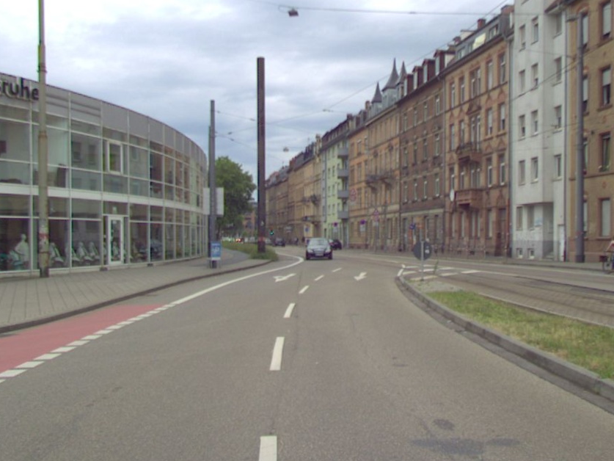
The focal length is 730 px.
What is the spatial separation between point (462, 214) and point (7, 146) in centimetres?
3830

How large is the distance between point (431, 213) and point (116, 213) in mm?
37591

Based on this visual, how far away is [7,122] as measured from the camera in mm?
27961

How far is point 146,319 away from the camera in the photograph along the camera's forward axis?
1487 cm

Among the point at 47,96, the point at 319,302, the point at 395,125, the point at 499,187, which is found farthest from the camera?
the point at 395,125

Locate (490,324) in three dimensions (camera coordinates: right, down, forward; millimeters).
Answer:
(2696, 1351, 10765)

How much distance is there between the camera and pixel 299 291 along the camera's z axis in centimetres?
2109

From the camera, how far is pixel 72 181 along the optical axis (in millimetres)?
29584

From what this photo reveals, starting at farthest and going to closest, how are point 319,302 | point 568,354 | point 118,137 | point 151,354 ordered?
point 118,137
point 319,302
point 151,354
point 568,354

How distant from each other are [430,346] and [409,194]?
62241 mm

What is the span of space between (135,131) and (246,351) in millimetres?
26203

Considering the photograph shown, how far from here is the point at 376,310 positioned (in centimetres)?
1522

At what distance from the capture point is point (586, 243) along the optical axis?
3969 cm

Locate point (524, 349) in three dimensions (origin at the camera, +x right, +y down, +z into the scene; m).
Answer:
(2.64, 1.41, 8.90)

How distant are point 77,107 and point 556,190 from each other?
90.0 feet

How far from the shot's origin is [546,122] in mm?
43373

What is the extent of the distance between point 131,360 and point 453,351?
13.6 feet

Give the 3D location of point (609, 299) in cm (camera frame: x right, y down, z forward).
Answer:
(676, 149, 1638)

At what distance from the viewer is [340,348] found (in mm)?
9909

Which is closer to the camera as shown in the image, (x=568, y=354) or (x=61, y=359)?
(x=568, y=354)

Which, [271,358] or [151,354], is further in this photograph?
[151,354]

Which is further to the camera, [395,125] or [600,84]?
[395,125]

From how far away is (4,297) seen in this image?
19.1 meters
